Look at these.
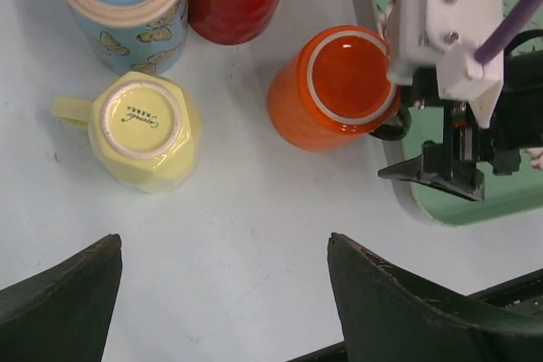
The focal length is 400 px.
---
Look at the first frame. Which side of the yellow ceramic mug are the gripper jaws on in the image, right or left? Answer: Right.
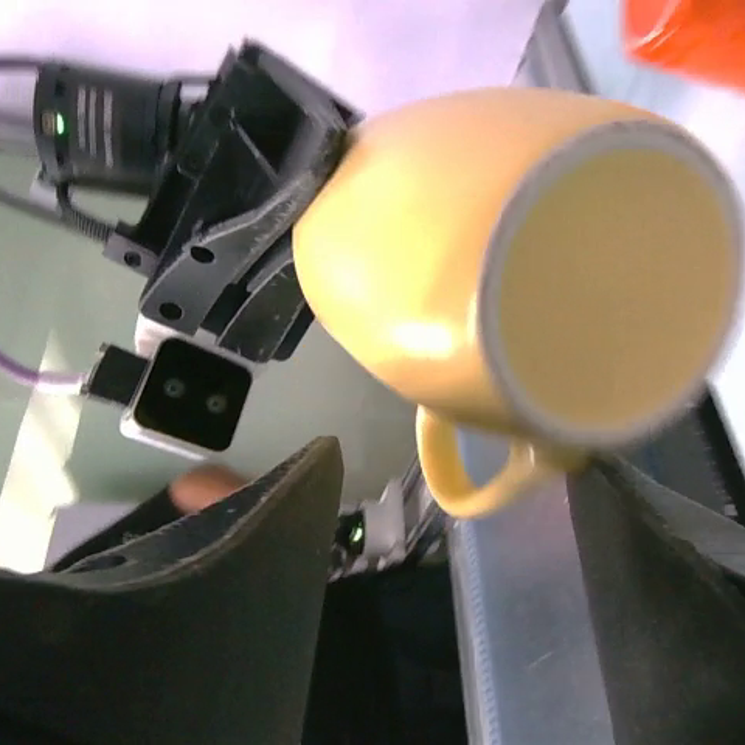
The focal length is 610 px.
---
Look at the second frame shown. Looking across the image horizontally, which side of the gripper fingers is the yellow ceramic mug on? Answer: Right.
